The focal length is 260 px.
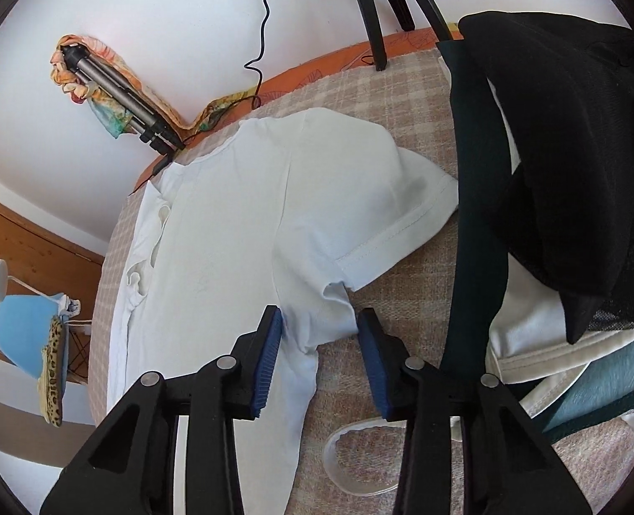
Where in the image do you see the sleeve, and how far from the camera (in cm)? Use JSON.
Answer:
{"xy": [403, 202], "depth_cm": 12.7}

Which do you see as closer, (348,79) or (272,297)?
(272,297)

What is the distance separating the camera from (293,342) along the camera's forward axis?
0.397 ft

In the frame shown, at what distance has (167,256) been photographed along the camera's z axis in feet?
0.76

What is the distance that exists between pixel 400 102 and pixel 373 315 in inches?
6.33

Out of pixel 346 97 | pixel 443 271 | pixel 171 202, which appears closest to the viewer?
pixel 443 271

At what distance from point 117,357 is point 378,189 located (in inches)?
13.67

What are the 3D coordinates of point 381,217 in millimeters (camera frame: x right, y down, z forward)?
(33, -20, 129)

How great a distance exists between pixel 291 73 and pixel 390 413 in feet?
1.18

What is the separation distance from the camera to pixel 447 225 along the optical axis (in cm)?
12.4

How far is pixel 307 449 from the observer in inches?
4.55

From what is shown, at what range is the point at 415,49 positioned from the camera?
18.5 centimetres

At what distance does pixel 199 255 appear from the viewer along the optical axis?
0.683 ft

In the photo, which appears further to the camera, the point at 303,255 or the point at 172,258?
the point at 172,258

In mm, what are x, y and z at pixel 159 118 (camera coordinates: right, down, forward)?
(-254, -224, 320)

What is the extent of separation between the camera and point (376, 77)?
189 millimetres

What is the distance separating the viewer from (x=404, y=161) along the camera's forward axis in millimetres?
134

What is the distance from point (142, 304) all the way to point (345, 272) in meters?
0.24
